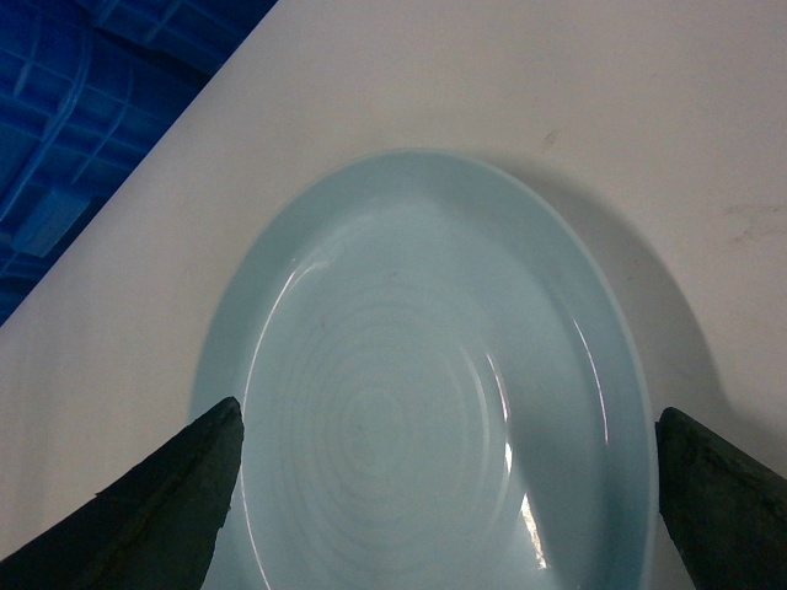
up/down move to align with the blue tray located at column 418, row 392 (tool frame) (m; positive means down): 0.031
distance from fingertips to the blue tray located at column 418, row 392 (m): 0.054
